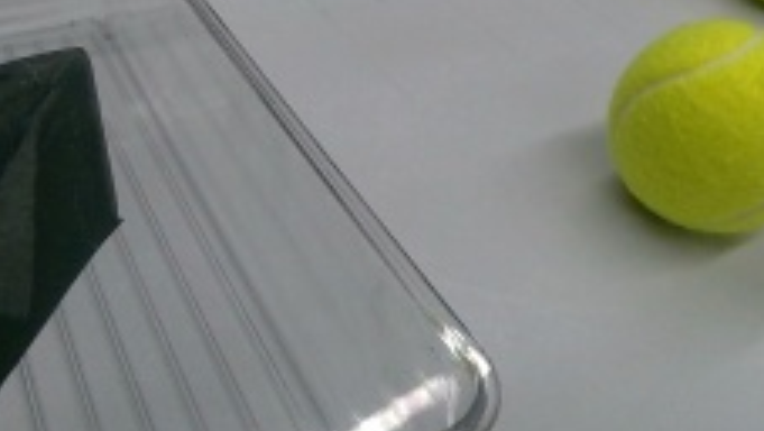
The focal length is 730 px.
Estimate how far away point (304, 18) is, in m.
0.317
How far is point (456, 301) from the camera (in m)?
0.203
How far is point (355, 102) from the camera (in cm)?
27.1
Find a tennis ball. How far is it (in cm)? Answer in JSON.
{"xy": [718, 112], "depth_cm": 20.1}
